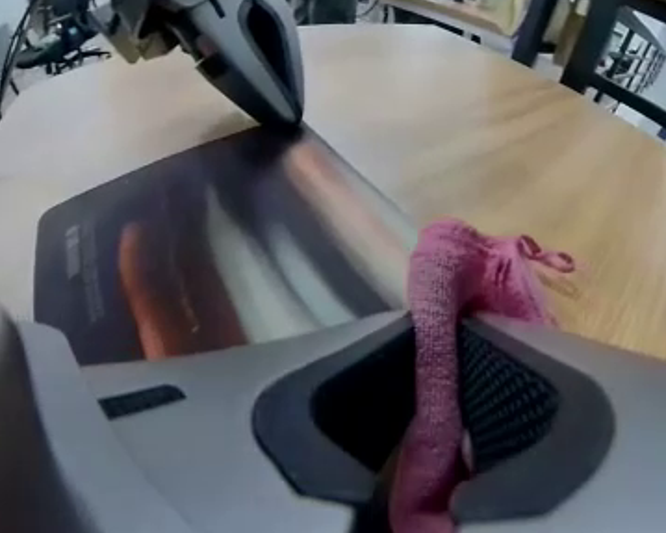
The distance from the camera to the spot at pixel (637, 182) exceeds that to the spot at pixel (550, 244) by 0.021 m.
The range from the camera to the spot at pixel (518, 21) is 0.377 m.
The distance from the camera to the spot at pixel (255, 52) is 0.151 m.
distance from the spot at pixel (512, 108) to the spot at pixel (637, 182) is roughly 0.161 m
